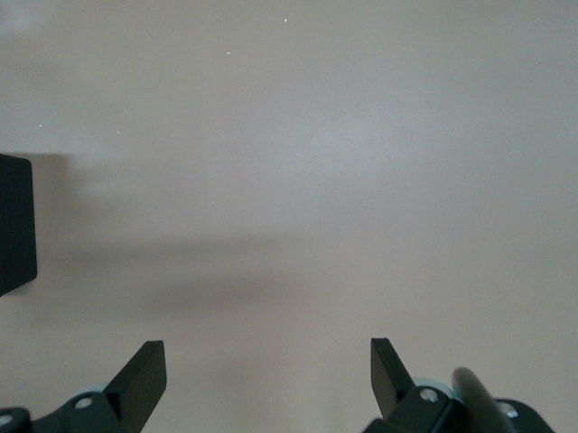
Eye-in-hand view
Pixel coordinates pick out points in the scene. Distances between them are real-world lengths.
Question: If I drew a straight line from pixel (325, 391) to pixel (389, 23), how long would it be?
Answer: Around 27 in

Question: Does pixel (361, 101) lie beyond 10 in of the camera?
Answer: Yes

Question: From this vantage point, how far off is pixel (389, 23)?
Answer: Around 24 in

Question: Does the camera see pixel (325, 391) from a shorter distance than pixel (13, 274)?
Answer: No

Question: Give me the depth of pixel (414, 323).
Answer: Around 26 in

